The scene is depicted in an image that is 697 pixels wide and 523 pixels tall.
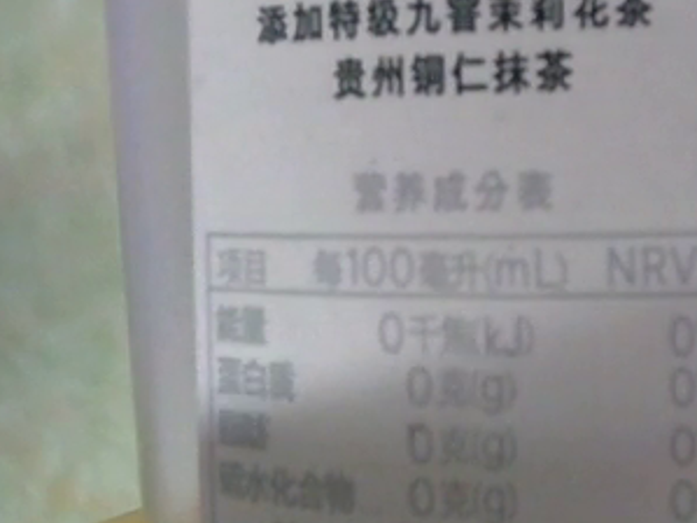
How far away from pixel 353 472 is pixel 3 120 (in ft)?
1.17

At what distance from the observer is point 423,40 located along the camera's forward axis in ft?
0.17

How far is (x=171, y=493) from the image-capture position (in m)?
0.07

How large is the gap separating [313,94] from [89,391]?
284 mm

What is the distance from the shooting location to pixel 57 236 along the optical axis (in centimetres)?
34.6

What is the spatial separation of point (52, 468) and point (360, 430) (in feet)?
0.96

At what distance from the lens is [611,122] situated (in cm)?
5.0

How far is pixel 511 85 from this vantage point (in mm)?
51

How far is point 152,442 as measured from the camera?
2.58 inches

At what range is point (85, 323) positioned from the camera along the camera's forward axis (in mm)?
329

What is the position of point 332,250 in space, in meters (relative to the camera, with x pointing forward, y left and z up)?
(0.056, 0.001, 0.001)

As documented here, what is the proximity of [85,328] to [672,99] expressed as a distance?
0.30m

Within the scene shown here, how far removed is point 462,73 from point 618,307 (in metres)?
0.02

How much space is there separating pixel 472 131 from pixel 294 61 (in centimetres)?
1.2

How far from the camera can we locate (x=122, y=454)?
307 millimetres

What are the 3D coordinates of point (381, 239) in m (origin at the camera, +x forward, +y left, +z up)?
(0.055, -0.002, 0.001)

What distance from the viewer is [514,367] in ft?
0.17

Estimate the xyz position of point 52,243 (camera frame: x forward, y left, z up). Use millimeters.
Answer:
(347, 105, 7)
